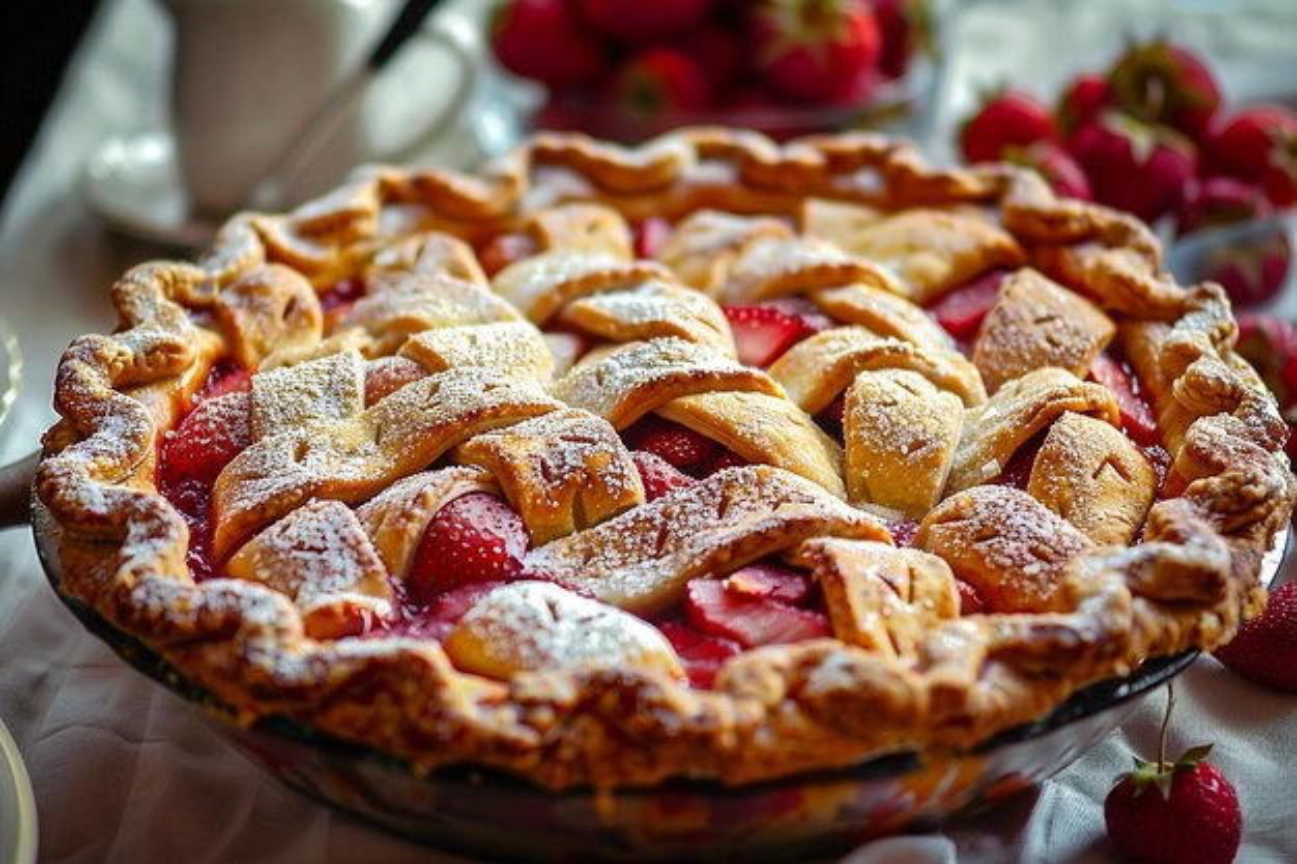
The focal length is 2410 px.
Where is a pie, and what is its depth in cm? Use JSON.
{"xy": [668, 461], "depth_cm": 50.1}
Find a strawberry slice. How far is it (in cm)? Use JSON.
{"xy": [748, 616], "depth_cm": 45.3}
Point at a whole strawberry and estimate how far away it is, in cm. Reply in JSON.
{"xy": [1134, 164], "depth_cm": 68.3}
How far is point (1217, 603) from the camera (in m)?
0.447
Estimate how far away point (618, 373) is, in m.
0.512
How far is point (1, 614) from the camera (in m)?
0.543
